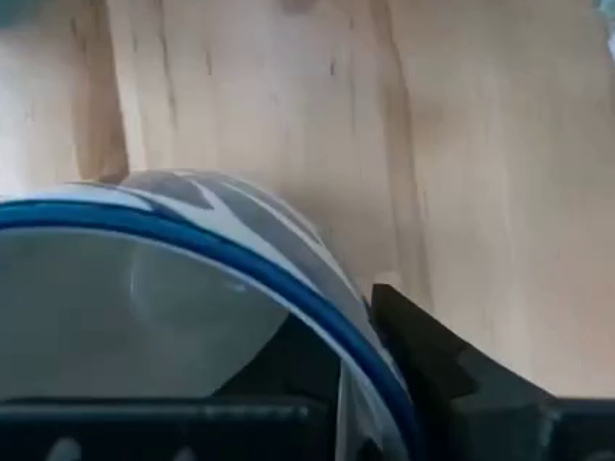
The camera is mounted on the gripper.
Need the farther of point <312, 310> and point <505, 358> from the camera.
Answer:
point <505, 358>
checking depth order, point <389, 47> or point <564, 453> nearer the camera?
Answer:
point <564, 453>
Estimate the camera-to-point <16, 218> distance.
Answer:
0.063m
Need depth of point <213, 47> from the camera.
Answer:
0.160m
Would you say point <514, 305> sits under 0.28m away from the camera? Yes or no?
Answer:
yes
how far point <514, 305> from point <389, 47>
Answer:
0.103m
